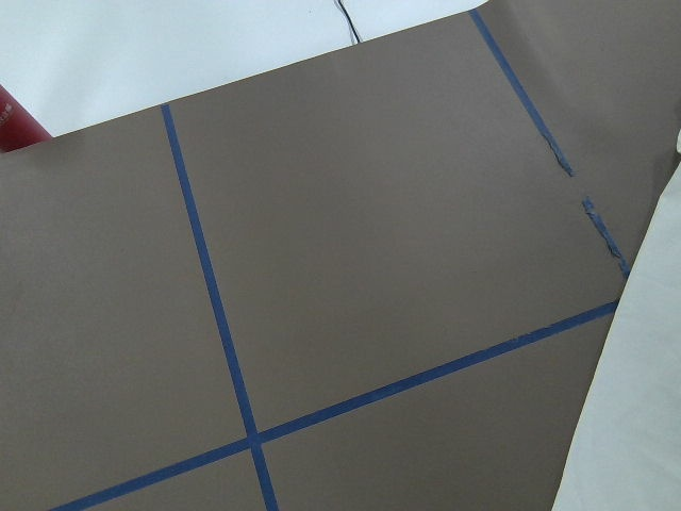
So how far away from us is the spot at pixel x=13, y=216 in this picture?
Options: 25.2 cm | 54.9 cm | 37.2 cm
54.9 cm
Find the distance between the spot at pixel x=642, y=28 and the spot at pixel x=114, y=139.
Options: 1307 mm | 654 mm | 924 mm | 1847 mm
654 mm
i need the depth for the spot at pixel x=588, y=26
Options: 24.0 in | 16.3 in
24.0 in
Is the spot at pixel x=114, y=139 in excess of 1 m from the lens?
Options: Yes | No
No
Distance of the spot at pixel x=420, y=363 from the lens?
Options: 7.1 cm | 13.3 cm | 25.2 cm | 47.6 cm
47.6 cm
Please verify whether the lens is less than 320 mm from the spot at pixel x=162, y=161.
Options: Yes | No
No
